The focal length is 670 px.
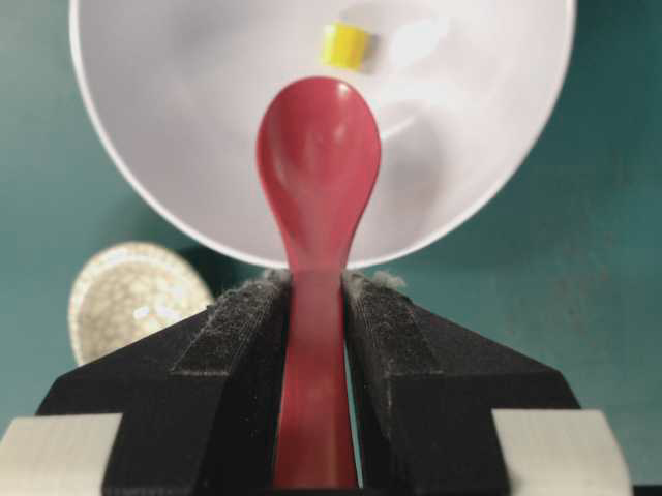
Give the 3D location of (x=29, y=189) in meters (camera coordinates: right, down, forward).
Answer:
(-0.132, -0.030, 0.297)

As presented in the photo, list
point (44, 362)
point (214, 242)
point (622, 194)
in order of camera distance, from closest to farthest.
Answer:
point (214, 242) → point (622, 194) → point (44, 362)

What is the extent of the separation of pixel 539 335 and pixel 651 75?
0.11 m

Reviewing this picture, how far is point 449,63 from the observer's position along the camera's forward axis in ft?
0.80

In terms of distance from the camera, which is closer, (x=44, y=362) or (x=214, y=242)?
(x=214, y=242)

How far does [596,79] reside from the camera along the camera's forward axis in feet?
0.84

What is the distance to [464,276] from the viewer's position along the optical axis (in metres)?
0.28

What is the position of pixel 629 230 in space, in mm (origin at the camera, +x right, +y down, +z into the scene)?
(120, -11, 267)

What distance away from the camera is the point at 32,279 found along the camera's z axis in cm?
30.8

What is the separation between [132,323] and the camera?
30.0 cm

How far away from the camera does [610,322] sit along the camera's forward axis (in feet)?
0.91

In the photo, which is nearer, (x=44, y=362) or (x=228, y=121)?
(x=228, y=121)

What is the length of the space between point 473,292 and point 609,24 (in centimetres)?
11.5

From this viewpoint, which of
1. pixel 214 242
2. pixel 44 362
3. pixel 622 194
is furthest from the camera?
pixel 44 362

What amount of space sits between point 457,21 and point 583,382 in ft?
0.52

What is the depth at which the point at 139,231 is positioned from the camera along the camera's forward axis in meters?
0.29

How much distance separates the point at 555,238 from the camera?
0.27 metres

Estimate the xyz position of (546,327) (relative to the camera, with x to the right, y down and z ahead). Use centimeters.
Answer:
(9.2, 2.9, 28.0)

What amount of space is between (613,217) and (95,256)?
8.26 inches

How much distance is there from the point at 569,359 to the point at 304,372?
0.17m

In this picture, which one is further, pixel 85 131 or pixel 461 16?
pixel 85 131

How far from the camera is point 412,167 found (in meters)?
0.24

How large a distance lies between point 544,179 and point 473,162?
5.4 centimetres
